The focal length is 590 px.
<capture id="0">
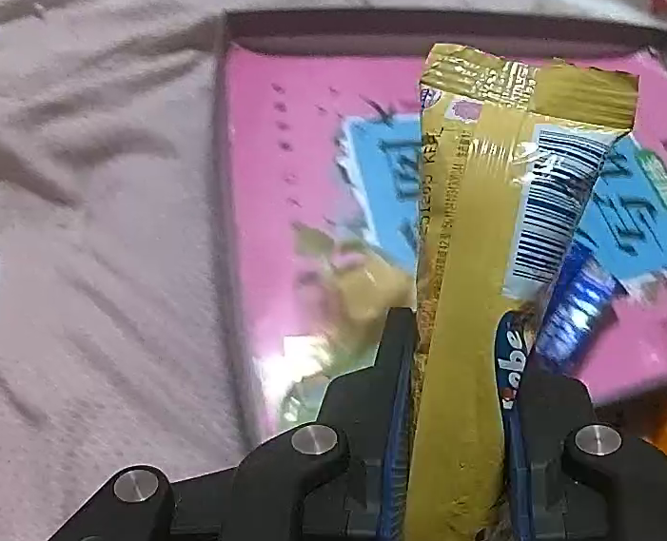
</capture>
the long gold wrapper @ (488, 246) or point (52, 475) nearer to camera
long gold wrapper @ (488, 246)
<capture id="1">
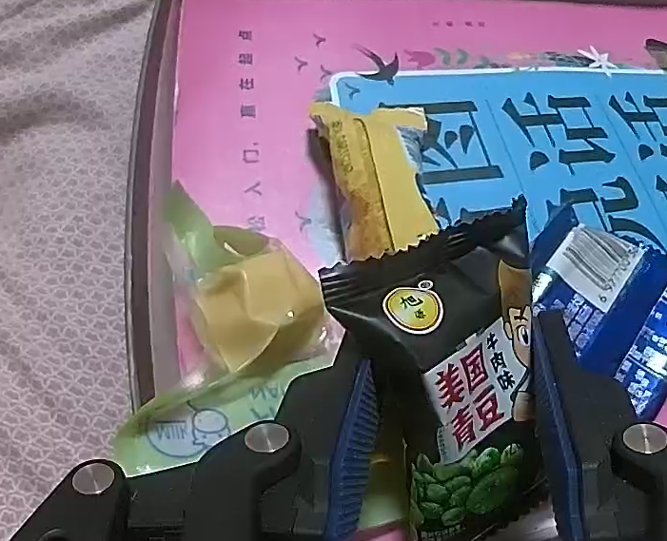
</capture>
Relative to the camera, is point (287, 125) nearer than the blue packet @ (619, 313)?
no
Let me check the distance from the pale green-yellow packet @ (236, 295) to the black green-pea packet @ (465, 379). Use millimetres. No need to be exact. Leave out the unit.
58
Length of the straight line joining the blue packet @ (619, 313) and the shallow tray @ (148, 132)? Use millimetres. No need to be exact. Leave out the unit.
141
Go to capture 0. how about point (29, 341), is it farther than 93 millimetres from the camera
yes
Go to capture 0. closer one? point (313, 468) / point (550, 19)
point (313, 468)
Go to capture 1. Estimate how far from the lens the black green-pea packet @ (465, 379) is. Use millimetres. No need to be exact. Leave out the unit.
105
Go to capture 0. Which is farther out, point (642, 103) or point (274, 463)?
point (642, 103)
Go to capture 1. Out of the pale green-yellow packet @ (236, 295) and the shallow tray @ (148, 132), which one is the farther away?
shallow tray
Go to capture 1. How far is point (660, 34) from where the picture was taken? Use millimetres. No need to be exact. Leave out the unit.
243
